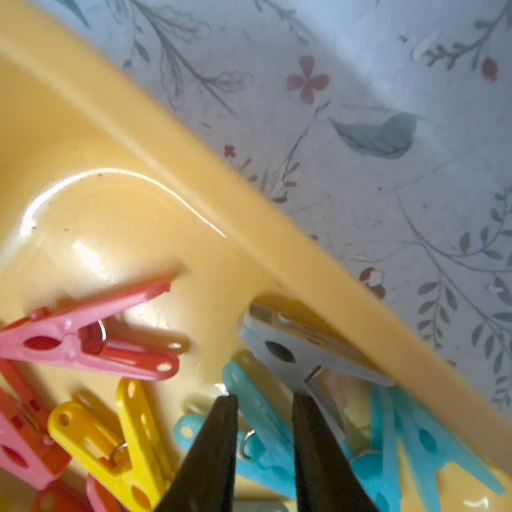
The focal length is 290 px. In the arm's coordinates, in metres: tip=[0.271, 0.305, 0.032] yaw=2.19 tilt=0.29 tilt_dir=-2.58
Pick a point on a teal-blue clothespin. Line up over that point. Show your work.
Teal-blue clothespin: at (259, 427)
Where the gripper would land: (265, 394)
Offset right in the picture ≈ -0.002 m
Offset up in the picture ≈ -0.010 m
Picture right, in the arm's axes = (cos(yaw), sin(yaw)) = (cos(2.19), sin(2.19)) = (-0.580, 0.814)
Picture up, in the arm's axes = (-sin(yaw), cos(yaw)) = (-0.814, -0.580)
Move = offset right × picture right + offset up × picture up = -0.002 × (-0.580, 0.814) + (-0.010) × (-0.814, -0.580) = (0.009, 0.004) m
New position = tip + move = (0.271, 0.305) + (0.009, 0.004) = (0.280, 0.309) m
Length of the move = √(0.009² + 0.004²) = 0.010 m
Lined up already (within 0.02 m)? 0.010 < 0.02, so yes
